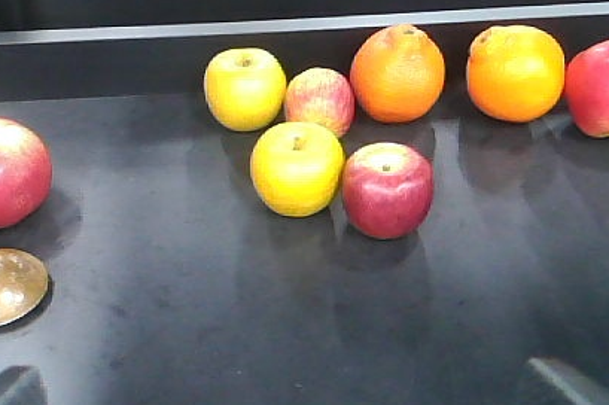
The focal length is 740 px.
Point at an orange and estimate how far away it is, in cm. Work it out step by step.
Position in the image: (396, 73)
Edges: (363, 109), (432, 40)
Span in pixels = √((432 - 363)² + (109 - 40)²) = 98 px
True span ≈ 9.0 cm
Depth = focal length · true span / span in pixels = 740 · 9.0 / 98 = 68.0 cm
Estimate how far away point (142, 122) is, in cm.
74.6
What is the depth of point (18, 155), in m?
0.60
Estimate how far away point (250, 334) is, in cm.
55.7
